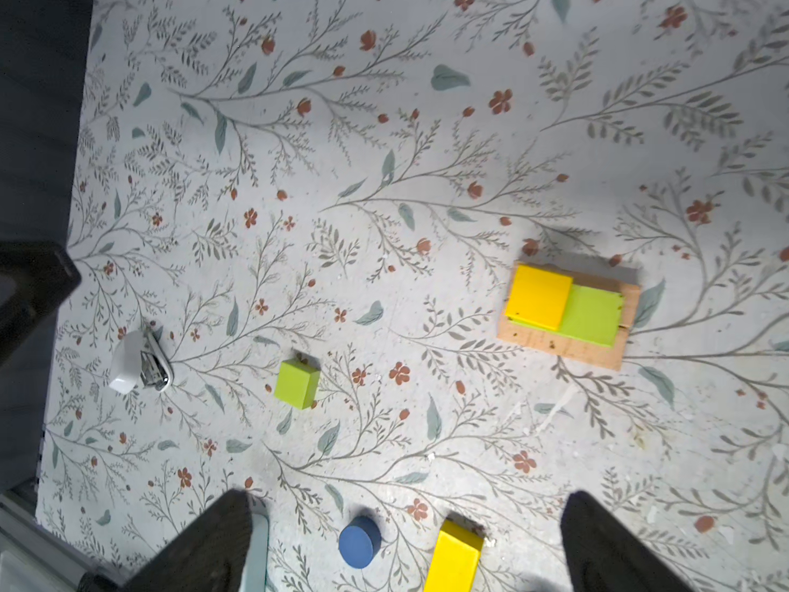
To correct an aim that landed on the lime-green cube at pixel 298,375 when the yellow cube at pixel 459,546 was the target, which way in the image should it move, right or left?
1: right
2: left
1
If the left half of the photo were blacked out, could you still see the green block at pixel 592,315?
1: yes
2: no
1
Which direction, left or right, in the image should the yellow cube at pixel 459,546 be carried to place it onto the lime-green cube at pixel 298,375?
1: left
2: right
1
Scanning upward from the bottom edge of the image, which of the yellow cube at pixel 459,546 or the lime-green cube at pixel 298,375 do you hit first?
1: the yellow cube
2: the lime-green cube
1
